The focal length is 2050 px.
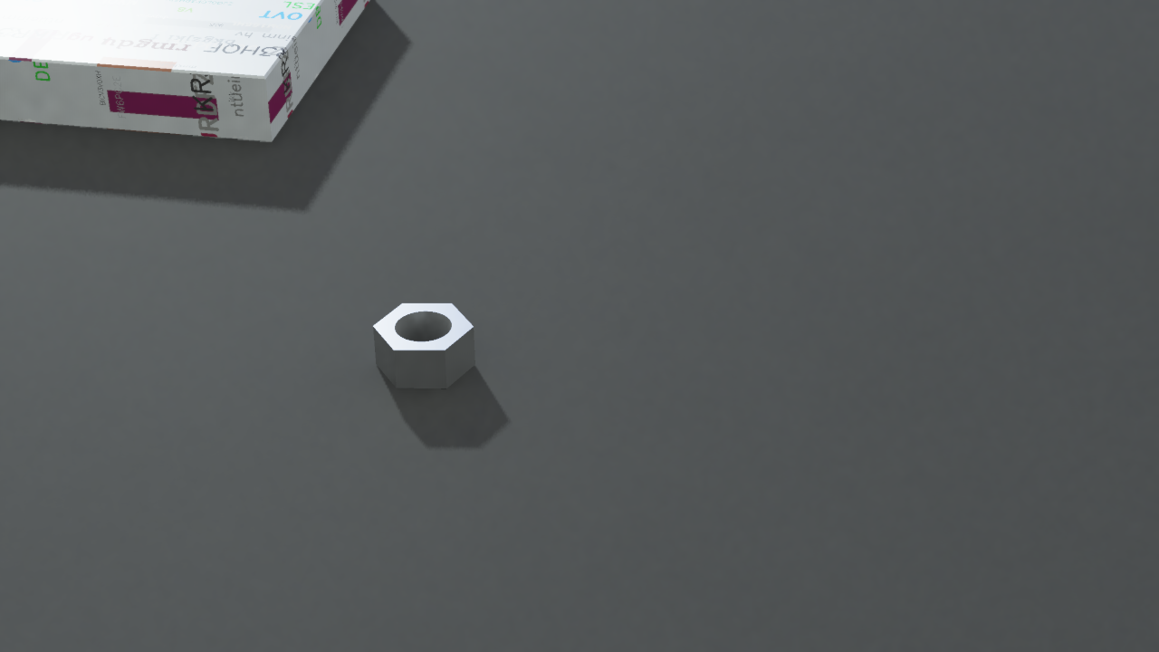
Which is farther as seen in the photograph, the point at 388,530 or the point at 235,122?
the point at 235,122

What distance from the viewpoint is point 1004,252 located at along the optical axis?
2.169 feet

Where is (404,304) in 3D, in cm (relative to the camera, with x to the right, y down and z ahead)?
(-5.2, -0.6, 61.2)

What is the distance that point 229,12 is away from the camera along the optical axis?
766 mm

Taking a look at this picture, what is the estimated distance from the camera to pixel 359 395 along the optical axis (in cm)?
59.6

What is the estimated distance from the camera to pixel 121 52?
28.97 inches

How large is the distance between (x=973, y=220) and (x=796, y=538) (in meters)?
0.184

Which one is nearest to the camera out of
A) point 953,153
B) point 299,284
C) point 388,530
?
point 388,530

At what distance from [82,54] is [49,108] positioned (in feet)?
0.079

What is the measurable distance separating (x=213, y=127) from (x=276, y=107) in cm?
2.4

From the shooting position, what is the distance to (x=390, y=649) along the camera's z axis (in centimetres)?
50.2

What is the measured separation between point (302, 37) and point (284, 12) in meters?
0.017

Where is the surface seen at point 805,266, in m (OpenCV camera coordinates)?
(0.072, -0.019, 0.655)

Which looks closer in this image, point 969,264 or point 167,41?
point 969,264

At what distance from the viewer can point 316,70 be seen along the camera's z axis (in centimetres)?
77.5

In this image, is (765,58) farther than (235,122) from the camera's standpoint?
Yes

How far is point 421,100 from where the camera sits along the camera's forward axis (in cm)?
76.0

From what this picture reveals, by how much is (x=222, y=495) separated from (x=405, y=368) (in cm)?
6.9

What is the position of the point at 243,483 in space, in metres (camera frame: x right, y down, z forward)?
(-0.092, 0.043, 0.560)

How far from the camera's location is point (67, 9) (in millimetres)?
769

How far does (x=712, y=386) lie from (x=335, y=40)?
271mm

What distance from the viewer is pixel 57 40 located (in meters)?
0.746

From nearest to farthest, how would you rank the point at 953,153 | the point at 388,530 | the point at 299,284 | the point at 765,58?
the point at 388,530, the point at 299,284, the point at 953,153, the point at 765,58
